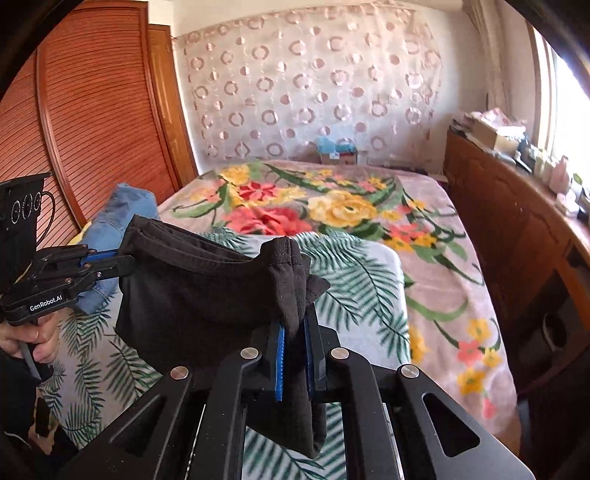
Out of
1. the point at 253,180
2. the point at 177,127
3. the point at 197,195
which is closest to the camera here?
the point at 197,195

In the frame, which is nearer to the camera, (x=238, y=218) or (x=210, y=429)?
(x=210, y=429)

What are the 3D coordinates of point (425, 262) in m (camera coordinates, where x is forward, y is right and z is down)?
(0.669, 0.438, 0.037)

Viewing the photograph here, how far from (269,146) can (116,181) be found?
1408mm

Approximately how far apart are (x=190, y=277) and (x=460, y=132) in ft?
6.531

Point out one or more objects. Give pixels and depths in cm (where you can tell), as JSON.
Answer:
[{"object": "flowered blanket", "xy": [332, 206], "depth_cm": 97.4}, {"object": "wooden sideboard", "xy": [516, 229]}]

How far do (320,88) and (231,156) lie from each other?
106.1 centimetres

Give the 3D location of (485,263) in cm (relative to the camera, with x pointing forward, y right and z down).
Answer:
(100.7, 114.8, 7.0)

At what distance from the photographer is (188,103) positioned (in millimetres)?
1692

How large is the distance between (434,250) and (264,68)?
72.14 inches

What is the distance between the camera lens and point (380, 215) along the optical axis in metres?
0.892

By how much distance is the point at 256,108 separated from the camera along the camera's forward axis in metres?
1.680

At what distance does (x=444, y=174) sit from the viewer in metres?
1.605

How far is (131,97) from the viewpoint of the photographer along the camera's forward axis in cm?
73.9

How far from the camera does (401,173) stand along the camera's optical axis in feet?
3.875

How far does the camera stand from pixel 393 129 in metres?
1.545

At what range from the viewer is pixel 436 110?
1.333 metres

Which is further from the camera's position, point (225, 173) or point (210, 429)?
point (225, 173)
